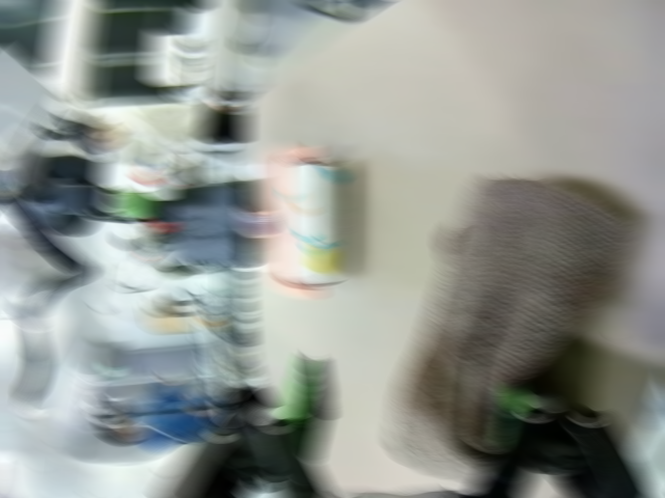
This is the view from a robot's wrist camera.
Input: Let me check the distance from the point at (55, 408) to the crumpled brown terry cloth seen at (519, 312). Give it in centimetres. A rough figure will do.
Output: 430 cm
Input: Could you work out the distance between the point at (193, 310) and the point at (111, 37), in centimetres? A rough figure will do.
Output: 470 cm
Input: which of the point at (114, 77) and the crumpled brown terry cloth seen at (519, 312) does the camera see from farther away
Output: The point at (114, 77)
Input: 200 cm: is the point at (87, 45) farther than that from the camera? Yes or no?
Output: Yes
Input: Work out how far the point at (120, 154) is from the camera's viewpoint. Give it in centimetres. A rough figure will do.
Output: 487 cm
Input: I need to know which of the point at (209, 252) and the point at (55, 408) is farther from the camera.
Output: The point at (55, 408)
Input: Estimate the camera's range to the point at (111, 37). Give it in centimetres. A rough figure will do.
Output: 443 cm
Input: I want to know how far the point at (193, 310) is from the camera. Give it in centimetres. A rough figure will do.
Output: 282 cm
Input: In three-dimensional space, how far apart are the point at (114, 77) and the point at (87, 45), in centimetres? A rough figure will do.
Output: 73 cm
